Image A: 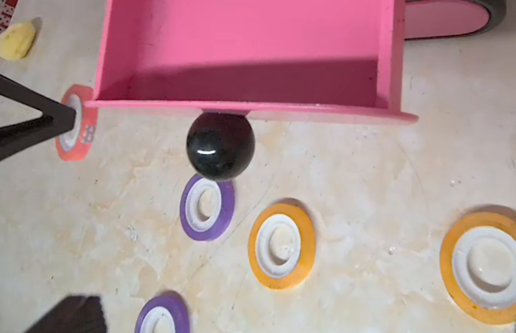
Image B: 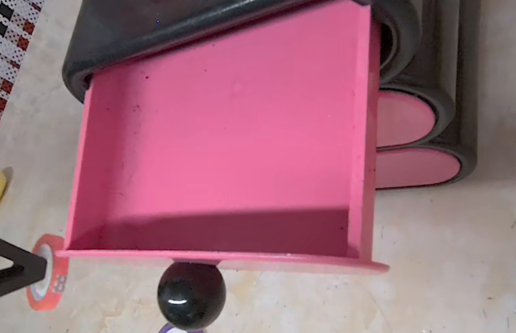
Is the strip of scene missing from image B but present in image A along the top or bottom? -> bottom
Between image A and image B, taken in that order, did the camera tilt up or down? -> up
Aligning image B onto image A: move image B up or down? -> up
